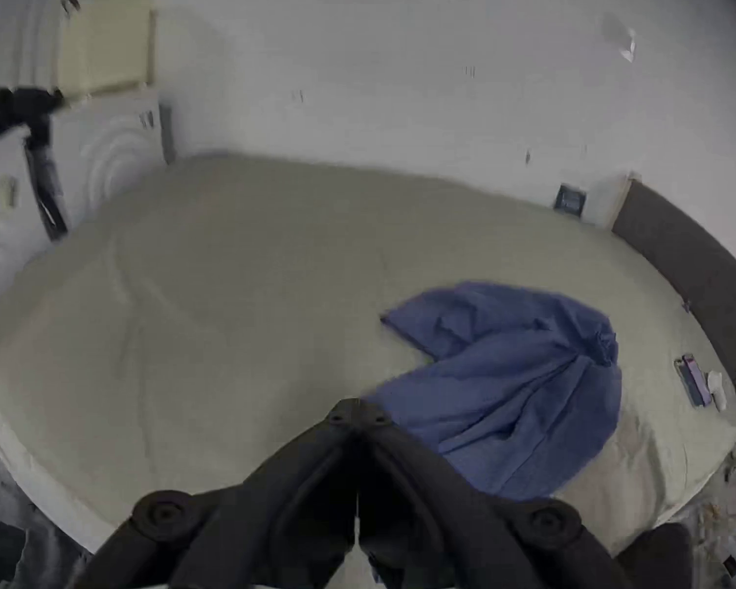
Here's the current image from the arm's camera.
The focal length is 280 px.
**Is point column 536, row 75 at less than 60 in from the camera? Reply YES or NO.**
YES

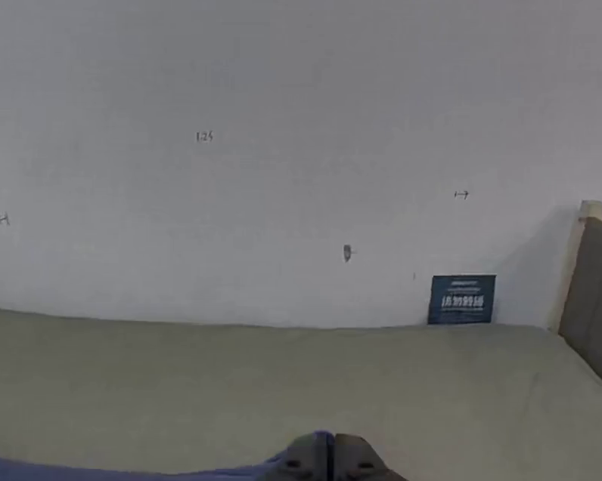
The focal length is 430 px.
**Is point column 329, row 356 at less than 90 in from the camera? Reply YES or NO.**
YES

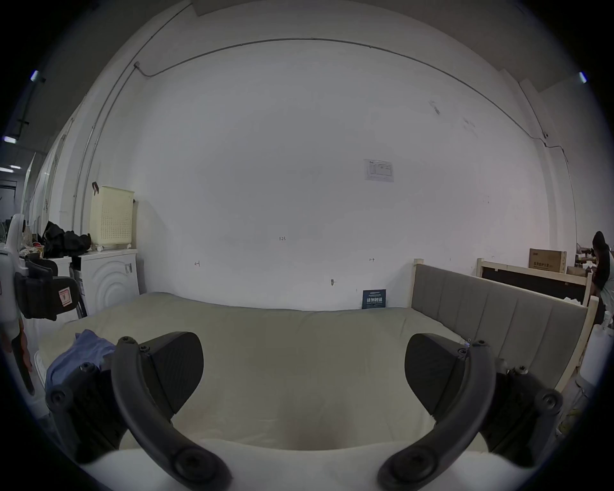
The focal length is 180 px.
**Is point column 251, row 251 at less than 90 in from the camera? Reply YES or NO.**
YES

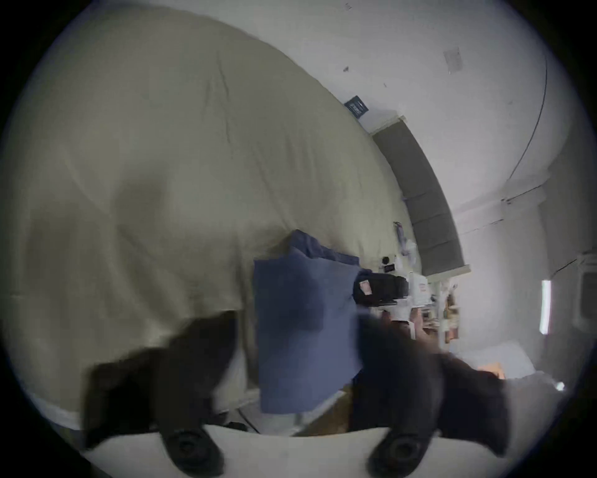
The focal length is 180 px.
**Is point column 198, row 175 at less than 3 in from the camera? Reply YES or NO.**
NO

